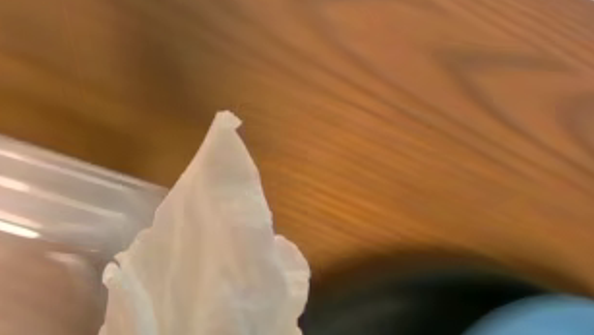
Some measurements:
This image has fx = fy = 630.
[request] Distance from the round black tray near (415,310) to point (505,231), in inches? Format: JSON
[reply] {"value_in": 4}
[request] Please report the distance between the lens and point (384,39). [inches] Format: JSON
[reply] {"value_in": 17}
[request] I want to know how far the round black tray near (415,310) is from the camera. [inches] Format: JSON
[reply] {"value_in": 14}
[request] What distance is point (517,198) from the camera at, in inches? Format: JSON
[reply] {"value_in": 17}
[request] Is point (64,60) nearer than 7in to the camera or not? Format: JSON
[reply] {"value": false}
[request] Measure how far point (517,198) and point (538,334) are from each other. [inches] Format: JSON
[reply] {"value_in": 4}
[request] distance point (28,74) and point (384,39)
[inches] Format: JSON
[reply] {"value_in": 9}
